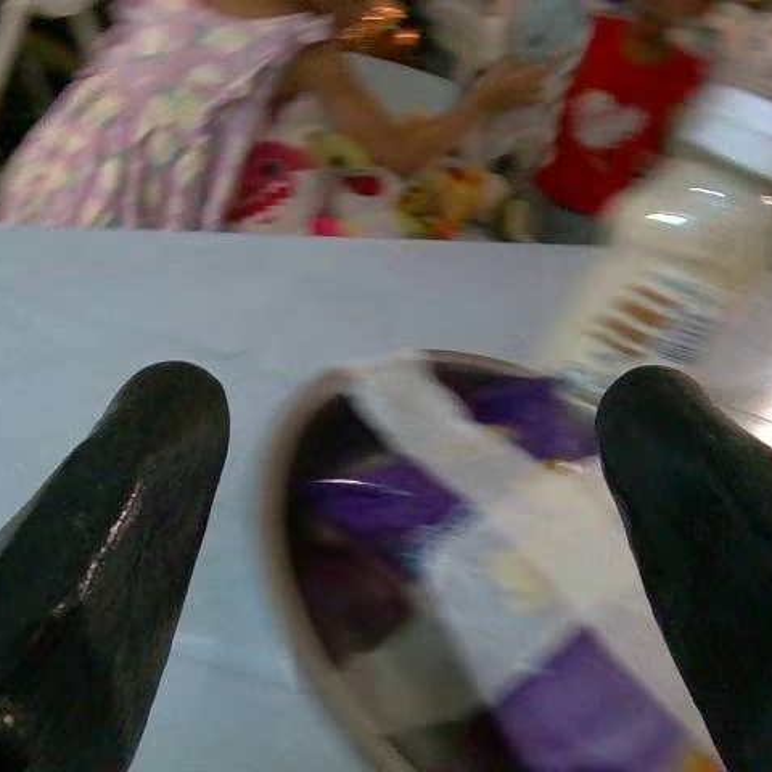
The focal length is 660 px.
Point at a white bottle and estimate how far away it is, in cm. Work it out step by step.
Location: (705, 225)
Opposite edges: (624, 194), (745, 294)
Apparent size = sqrt((745 - 624)**2 + (294 - 194)**2) = 157 px
True size ~ 4.5 cm
Distance from the camera = focal length * true size / apparent size = 660 * 4.5 / 157 = 18.9 cm
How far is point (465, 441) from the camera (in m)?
0.17
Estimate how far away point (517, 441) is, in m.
0.18
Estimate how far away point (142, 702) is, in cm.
7.2
